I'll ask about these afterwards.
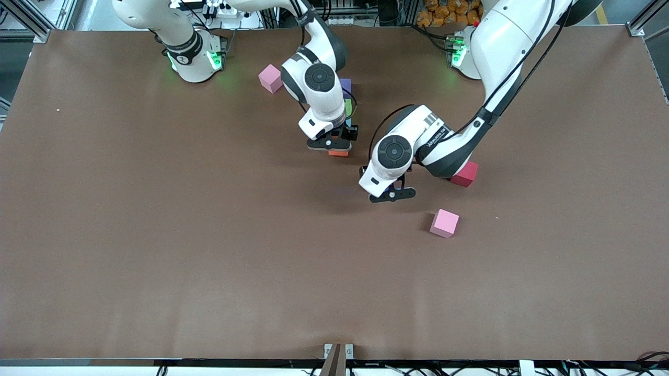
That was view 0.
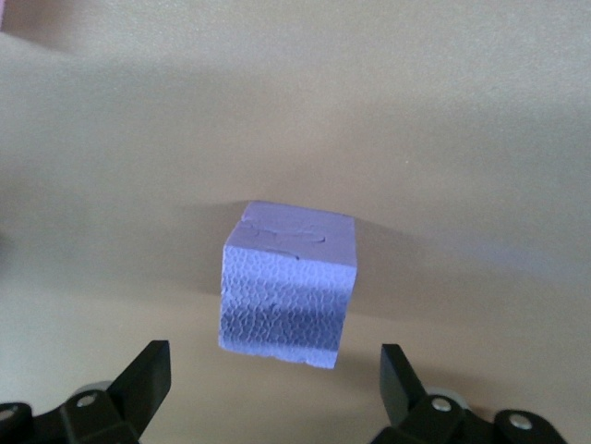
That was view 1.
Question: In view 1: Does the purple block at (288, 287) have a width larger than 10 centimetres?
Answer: No

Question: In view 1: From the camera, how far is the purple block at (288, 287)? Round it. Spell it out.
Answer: Sixteen centimetres

